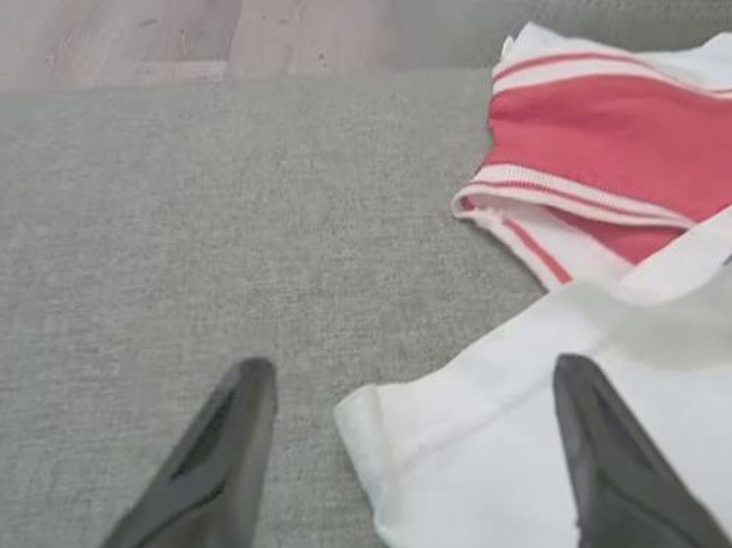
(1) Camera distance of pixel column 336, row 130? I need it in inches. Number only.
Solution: 9.9
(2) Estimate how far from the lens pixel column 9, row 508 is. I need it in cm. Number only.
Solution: 13.8
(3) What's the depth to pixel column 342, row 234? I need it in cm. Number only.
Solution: 19.8
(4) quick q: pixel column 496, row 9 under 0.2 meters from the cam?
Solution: nope
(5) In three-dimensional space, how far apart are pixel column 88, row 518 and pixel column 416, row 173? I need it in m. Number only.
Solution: 0.135
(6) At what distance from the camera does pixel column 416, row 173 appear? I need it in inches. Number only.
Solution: 8.7
